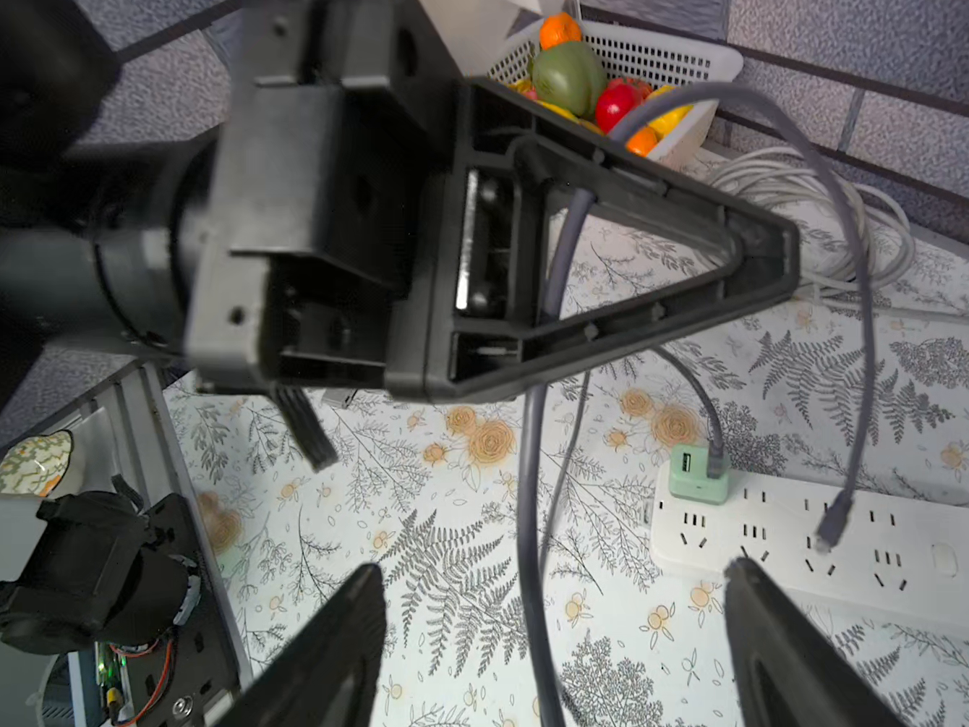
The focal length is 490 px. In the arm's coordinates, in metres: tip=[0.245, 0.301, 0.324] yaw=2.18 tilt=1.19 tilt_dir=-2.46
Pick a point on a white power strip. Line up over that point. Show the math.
White power strip: at (937, 595)
Spot straight below the gripper: (634, 718)
Gap right in the image ≈ 0.201 m
Gap up in the image ≈ 0.055 m
Image right, in the arm's axes = (cos(yaw), sin(yaw)) = (cos(2.18), sin(2.18)) = (-0.572, 0.820)
Image up, in the arm's axes = (-sin(yaw), cos(yaw)) = (-0.820, -0.572)
Move = gap right × image right + gap up × image up = 0.201 × (-0.572, 0.820) + 0.055 × (-0.820, -0.572) = (-0.160, 0.133) m
Target = tip + move = (0.245, 0.301) + (-0.160, 0.133) = (0.085, 0.434) m
Length of the move = √((-0.160)² + 0.133²) = 0.208 m
Lined up to begin with (within 0.02 m)? 0.208 ≥ 0.02, so no
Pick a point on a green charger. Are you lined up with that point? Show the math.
Green charger: at (698, 473)
Spot straight below the gripper: (634, 718)
Gap right in the image ≈ 0.062 m
Gap up in the image ≈ 0.124 m
Image right, in the arm's axes = (cos(yaw), sin(yaw)) = (cos(2.18), sin(2.18)) = (-0.572, 0.820)
Image up, in the arm's axes = (-sin(yaw), cos(yaw)) = (-0.820, -0.572)
Move = gap right × image right + gap up × image up = 0.062 × (-0.572, 0.820) + 0.124 × (-0.820, -0.572) = (-0.137, -0.020) m
Target = tip + move = (0.245, 0.301) + (-0.137, -0.020) = (0.108, 0.281) m
Length of the move = √((-0.137)² + (-0.020)²) = 0.138 m
Lined up (within 0.02 m)? 0.138 ≥ 0.02, so no
